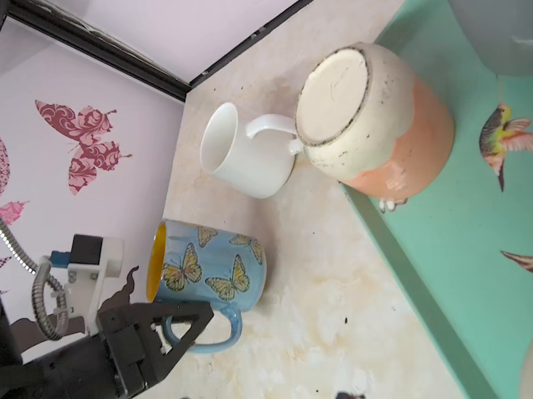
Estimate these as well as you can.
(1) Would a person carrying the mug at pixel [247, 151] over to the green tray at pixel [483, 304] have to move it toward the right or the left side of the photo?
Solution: Right
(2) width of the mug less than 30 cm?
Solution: Yes
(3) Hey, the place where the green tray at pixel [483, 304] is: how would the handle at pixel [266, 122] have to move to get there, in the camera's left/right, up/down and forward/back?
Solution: Right by 14.0 cm; down by 14.7 cm; back by 12.0 cm
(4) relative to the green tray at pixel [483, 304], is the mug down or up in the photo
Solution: Up
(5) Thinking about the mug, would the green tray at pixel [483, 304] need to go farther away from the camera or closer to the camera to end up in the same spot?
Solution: Farther
